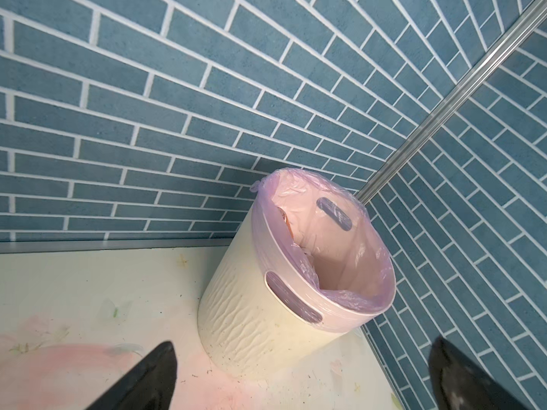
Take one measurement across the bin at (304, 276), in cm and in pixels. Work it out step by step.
Physical size ≈ 36.3 cm
Opposite edges: (197, 317), (369, 219)
Apparent size = sqrt((369 - 197)^2 + (317 - 219)^2) = 198 px
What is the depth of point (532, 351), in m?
0.53
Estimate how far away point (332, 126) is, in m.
0.56
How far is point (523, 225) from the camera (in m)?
0.55
